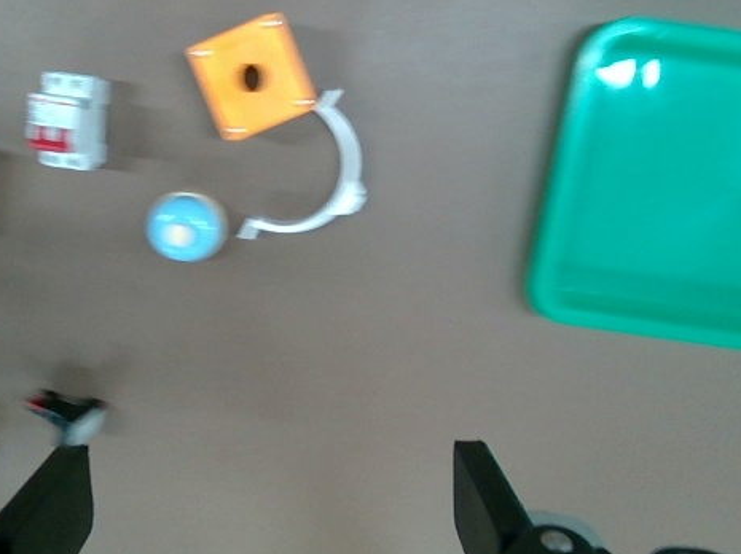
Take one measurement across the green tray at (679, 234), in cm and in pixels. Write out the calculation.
Real span ≈ 26.2 cm
Edge pixels: (671, 337), (715, 29)
Apparent span = √((715 − 671)² + (337 − 29)²) = 311 px
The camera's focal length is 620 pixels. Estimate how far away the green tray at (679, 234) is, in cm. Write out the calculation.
Distance from the camera = focal length × real span ÷ apparent span = 620 × 26.2 ÷ 311 = 52.2 cm
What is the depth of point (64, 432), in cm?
56.9
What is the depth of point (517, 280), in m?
0.57
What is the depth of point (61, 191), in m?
0.57
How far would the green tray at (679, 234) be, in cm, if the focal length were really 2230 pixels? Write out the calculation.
Distance from the camera = focal length × real span ÷ apparent span = 2230 × 26.2 ÷ 311 = 187.9 cm
